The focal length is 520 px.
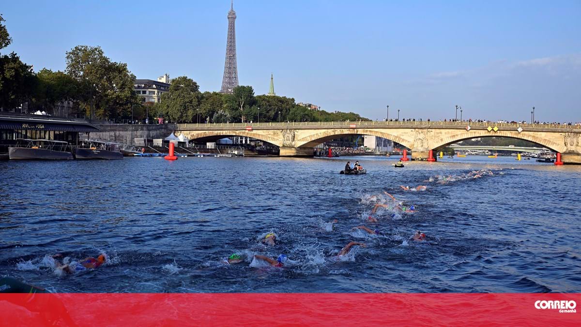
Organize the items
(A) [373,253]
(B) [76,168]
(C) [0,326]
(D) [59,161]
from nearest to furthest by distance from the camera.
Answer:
(C) [0,326], (A) [373,253], (B) [76,168], (D) [59,161]

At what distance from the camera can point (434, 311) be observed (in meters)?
12.4

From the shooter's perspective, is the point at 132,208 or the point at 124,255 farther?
the point at 132,208

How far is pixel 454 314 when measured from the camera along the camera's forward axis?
12266 millimetres

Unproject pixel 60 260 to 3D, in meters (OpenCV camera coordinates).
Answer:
(-7.22, 3.03, 16.23)

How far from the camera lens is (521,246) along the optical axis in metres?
21.0

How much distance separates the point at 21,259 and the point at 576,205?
35.8 m

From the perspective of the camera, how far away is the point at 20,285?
1044cm

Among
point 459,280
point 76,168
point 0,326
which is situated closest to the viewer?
point 0,326

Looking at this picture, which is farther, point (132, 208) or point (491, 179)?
point (491, 179)

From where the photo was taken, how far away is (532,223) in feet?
91.2

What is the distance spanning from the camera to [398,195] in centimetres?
4022

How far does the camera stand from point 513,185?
5469cm

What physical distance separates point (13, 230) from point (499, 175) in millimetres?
64535

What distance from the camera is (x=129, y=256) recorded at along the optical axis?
17016 mm

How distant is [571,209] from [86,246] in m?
31.1

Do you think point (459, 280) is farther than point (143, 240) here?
No

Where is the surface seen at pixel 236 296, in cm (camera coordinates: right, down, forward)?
(-135, 335, 1301)

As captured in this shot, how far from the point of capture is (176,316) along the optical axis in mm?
11438

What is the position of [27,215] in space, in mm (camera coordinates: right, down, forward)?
(-12867, 2550, 25312)

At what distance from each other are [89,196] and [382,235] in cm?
2120

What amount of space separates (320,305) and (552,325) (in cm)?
526

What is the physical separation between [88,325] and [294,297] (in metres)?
4.88
